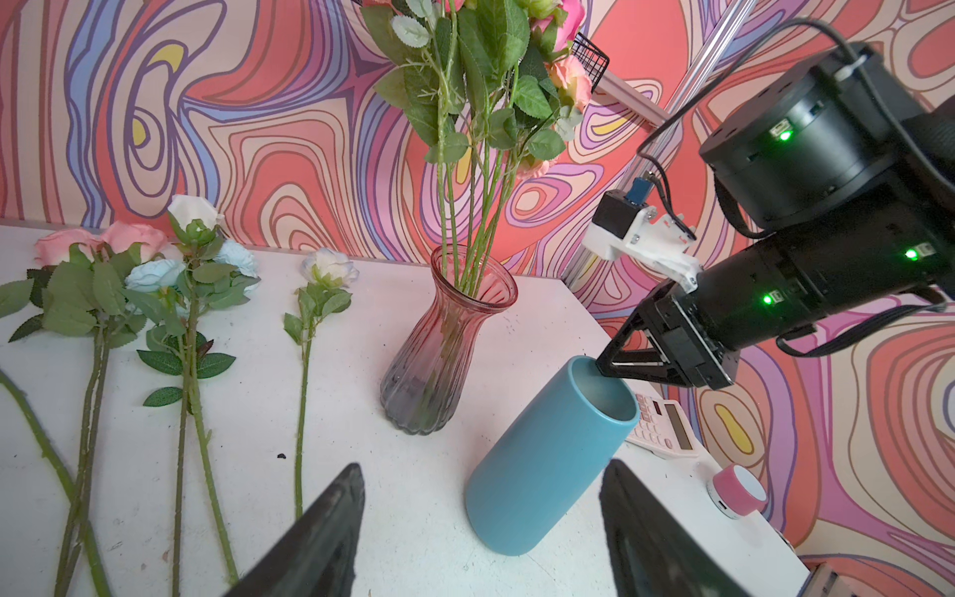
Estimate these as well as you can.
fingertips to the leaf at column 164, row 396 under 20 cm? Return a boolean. False
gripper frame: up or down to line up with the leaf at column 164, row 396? Down
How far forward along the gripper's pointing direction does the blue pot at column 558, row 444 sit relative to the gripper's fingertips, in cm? 14 cm
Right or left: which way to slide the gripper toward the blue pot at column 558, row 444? Right
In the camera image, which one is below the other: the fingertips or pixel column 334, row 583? Pixel column 334, row 583
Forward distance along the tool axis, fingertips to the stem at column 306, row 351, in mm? 302 mm
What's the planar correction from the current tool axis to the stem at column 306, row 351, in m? 0.23 m to the left; 0.18 m down
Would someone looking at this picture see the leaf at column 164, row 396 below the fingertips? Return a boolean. False
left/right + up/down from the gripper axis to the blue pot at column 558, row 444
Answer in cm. 7 cm to the right; 15 cm down
